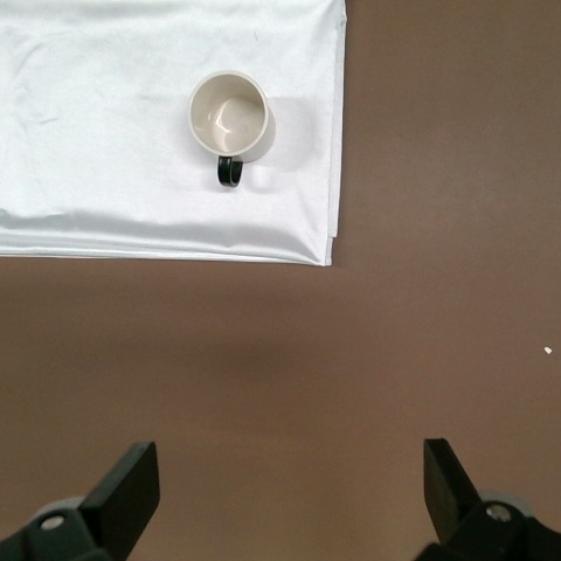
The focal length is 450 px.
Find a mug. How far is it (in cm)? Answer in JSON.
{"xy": [231, 119], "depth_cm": 60.0}
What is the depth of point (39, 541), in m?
0.097
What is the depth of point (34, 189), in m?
0.620
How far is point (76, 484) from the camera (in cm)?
66.7
